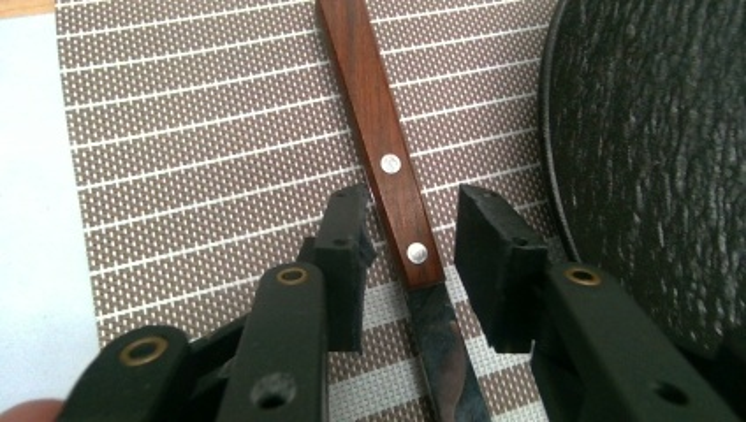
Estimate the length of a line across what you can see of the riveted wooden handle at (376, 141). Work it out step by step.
Physical span ≈ 1.2 cm
Edge pixels: (359, 147), (401, 134)
Span in pixels = √((401 - 359)² + (147 - 134)²) = 44 px
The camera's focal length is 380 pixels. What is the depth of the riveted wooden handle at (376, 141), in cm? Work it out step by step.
Depth = focal length · physical span / span in pixels = 380 · 1.2 / 44 = 10.4 cm
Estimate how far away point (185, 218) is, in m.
0.113
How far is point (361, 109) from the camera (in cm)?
10.5
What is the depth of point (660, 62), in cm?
12.6
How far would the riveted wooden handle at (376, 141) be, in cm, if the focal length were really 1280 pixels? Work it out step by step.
Depth = focal length · physical span / span in pixels = 1280 · 1.2 / 44 = 34.9 cm
